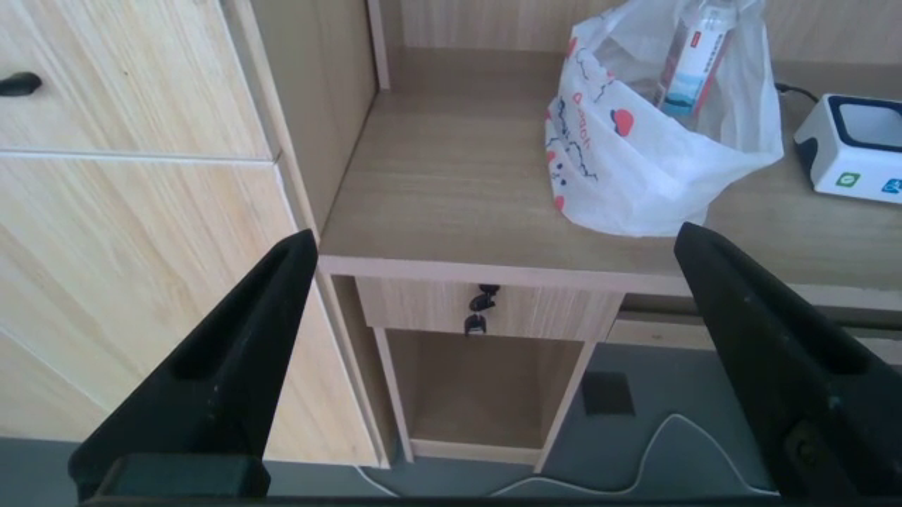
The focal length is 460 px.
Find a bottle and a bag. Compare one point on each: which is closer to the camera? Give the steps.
Bottle: pixel (712, 30), depth ≈ 46.4 cm
Bag: pixel (643, 171), depth ≈ 41.0 cm
Depths: 41.0 < 46.4
Answer: bag
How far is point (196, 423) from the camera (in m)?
0.073
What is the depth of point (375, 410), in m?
0.771
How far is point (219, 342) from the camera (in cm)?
9.1
